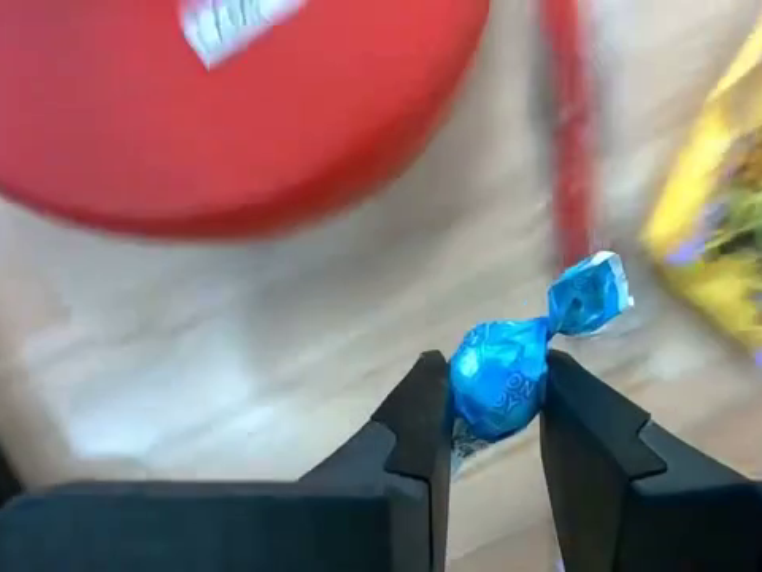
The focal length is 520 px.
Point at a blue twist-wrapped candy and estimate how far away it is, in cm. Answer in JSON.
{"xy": [499, 359], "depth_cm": 8.7}
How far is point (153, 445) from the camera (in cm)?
13.9
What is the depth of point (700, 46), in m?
0.134
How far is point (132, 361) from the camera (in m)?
0.136
